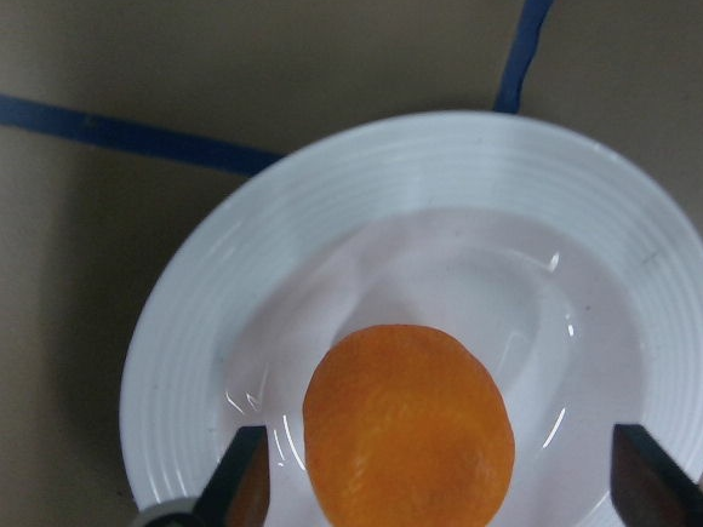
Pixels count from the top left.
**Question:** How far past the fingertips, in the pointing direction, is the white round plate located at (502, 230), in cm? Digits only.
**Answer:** 4.3

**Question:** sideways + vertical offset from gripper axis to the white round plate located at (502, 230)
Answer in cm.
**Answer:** right 2.6; up 5.6

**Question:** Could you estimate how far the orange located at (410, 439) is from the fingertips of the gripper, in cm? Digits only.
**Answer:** 0.7

